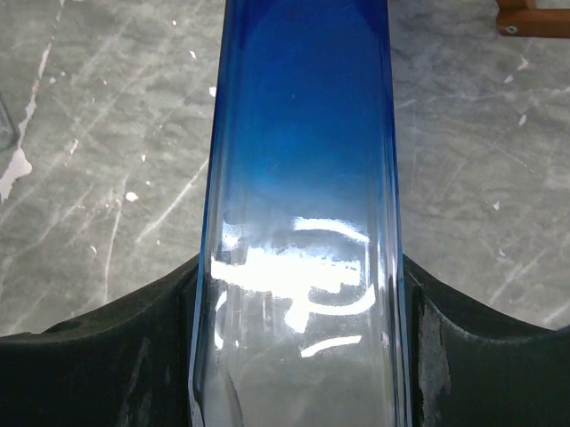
Nearer to camera: the point at 468,62, or the point at 234,329?
A. the point at 468,62
B. the point at 234,329
Answer: B
Compute the depth of the point at 29,195 in camera coordinates.
A. 11 in
B. 6 in
C. 3 in
Answer: A
What depth would a depth sensor at the camera report for the point at 161,64?
A. 3 in
B. 11 in
C. 5 in
Answer: B
